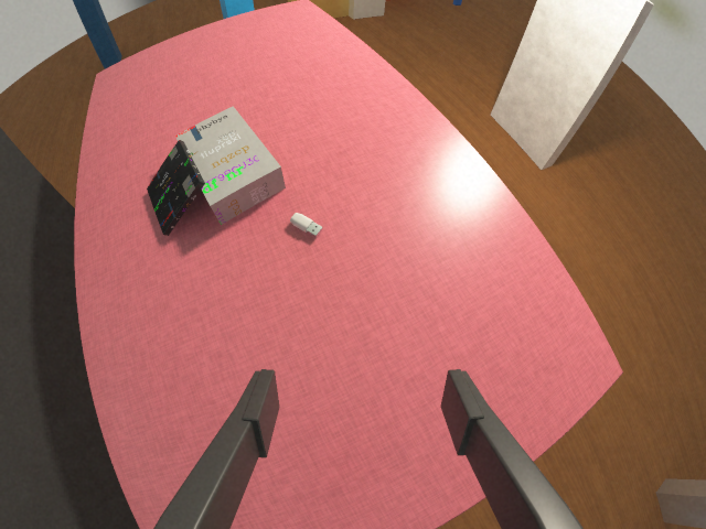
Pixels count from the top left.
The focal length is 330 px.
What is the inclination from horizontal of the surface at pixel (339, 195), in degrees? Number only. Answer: 0
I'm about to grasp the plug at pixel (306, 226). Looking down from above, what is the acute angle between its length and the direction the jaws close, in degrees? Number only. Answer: 32
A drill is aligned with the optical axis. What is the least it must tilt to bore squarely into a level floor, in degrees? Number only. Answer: 24
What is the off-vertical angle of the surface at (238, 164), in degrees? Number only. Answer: 90
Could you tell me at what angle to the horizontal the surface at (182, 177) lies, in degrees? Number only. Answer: 32
